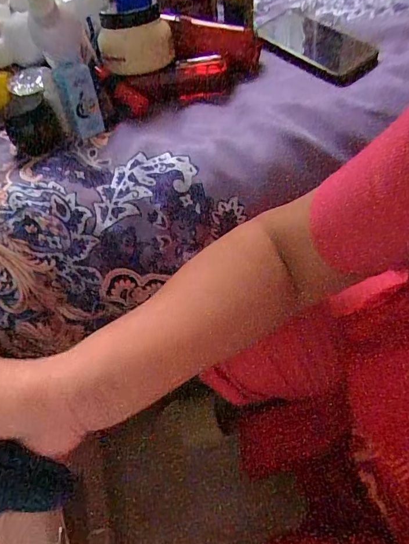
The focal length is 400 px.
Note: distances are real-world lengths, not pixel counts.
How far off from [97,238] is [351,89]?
34.4cm

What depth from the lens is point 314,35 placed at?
1.792 feet

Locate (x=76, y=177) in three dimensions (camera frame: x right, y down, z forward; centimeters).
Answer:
(-13.4, -9.9, 42.6)

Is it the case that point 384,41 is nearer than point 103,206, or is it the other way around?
point 103,206

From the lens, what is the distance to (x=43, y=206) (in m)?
0.402

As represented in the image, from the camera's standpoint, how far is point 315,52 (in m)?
0.523

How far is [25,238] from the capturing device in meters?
0.395

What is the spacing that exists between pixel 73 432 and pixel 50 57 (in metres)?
0.404

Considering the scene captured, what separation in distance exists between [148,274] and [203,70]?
261 millimetres

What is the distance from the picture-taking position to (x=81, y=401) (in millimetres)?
245

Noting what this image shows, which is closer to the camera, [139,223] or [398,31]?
[139,223]

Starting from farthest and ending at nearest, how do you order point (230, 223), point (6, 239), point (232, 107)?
1. point (232, 107)
2. point (230, 223)
3. point (6, 239)

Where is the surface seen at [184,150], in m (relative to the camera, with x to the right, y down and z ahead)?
(-0.022, -0.134, 0.447)

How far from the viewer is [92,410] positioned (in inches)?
9.81

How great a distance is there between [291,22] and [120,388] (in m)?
0.560

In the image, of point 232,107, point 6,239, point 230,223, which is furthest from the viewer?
point 232,107

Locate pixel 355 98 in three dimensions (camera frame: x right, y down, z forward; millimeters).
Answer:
(178, -203, 479)

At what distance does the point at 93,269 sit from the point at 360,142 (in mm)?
330

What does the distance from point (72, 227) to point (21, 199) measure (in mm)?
55

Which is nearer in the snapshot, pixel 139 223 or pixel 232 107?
pixel 139 223

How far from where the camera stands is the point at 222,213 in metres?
0.435

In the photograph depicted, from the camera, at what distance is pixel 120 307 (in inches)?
17.87

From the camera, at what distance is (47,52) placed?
1.461ft
